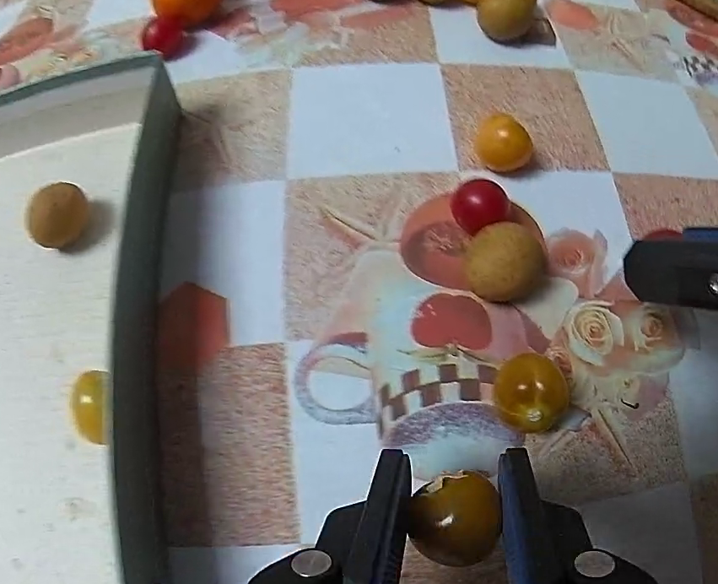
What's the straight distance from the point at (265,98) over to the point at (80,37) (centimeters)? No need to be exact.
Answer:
Approximately 14 cm
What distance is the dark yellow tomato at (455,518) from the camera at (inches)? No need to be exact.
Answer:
Approximately 4 in
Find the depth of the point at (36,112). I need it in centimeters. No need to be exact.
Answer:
Approximately 19 cm
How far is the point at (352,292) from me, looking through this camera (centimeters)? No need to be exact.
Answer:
Approximately 18 cm
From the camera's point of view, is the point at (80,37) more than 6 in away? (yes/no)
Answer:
Yes
